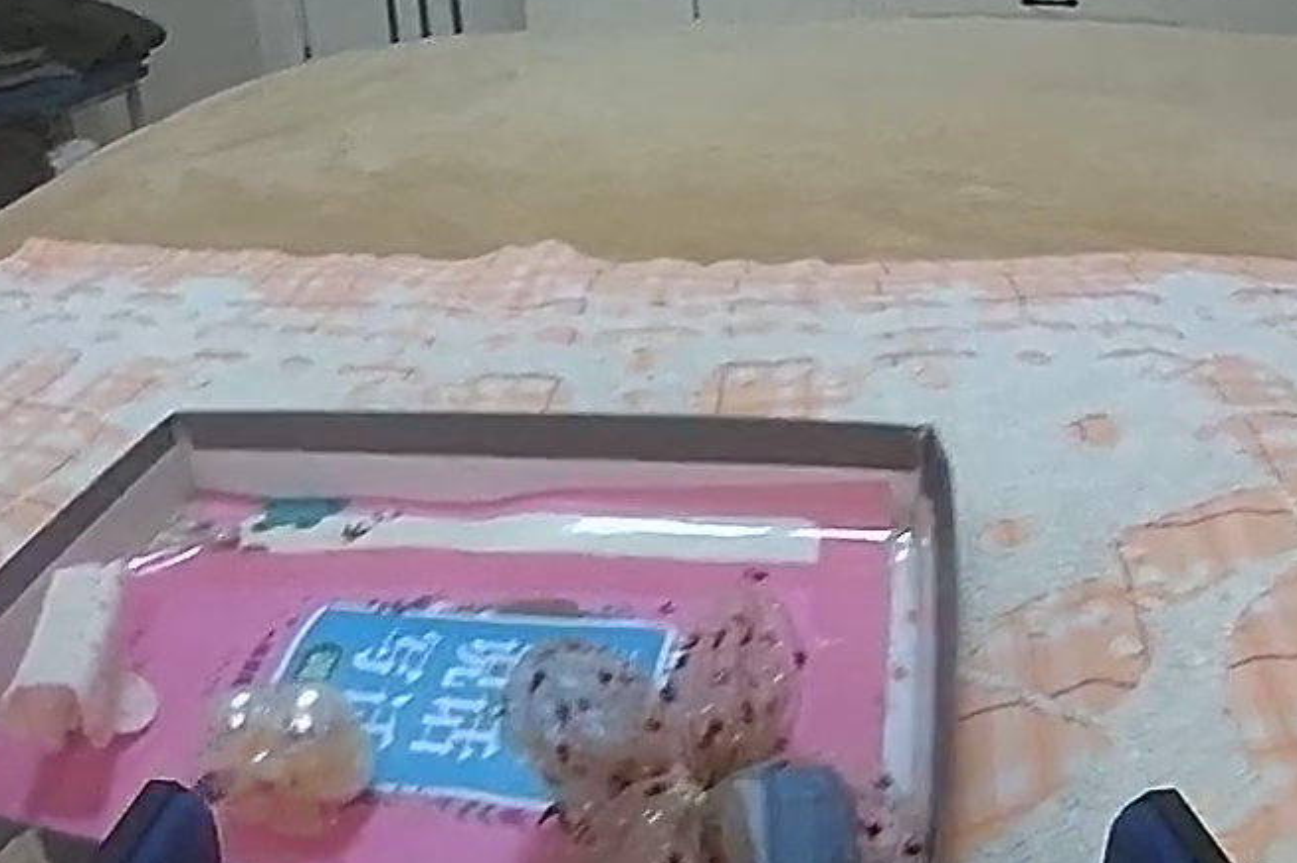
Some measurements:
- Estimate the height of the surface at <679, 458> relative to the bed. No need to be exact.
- 18mm
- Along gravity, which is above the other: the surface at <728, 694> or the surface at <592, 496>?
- The surface at <728, 694>
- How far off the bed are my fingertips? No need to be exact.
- 124mm
